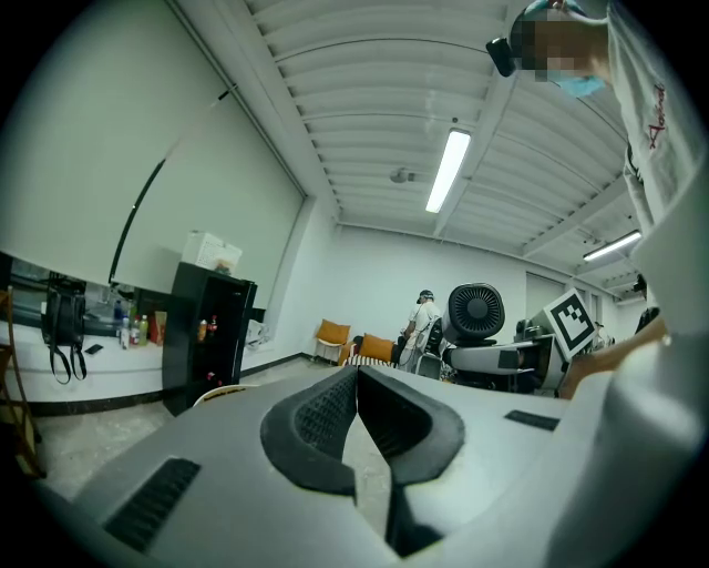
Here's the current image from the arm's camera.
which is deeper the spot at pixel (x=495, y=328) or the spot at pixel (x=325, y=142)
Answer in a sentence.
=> The spot at pixel (x=325, y=142) lies farther out.
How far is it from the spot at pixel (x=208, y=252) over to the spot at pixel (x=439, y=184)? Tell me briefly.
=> Best guess: 2.20 m.
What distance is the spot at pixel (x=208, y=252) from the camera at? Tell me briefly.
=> 0.84 m, roughly.
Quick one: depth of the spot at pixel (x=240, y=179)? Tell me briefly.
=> 1.31 m or so.
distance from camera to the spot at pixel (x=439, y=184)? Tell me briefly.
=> Close to 1.62 m.
